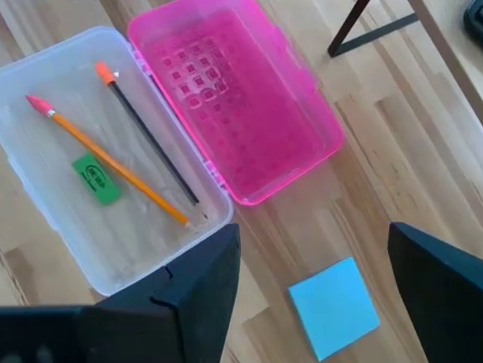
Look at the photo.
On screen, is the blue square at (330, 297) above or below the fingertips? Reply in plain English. In the 2D image, the blue square at (330, 297) is below the fingertips.
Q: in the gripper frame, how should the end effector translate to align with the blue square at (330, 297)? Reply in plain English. To face the blue square at (330, 297) head-on, the hand should translate 1.4 inches right and 7.0 inches down.
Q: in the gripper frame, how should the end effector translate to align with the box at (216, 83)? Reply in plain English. To face the box at (216, 83) head-on, the hand should translate 3.4 inches left and 1.2 inches up.
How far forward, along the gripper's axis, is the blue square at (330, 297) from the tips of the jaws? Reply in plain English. Moving straight along its axis, the tool tip reaches the level of the blue square at (330, 297) after 7.2 inches.
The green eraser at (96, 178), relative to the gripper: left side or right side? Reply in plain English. To bring the tool in line with the green eraser at (96, 178), nudge it left.
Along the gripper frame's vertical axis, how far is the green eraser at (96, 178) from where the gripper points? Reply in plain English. The up/down offset of the green eraser at (96, 178) from the tool axis, in the gripper's frame, is 2.0 inches down.
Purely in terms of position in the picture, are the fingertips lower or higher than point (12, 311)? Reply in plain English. In the picture, the fingertips appear higher than point (12, 311).
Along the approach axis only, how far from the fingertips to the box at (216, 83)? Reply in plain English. The fingertips would draw level with the box at (216, 83) after a forward move of 10.8 inches.
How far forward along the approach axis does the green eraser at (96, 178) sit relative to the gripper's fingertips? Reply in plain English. The along-axis distance from the fingertips to the green eraser at (96, 178) works out to 7.5 inches.
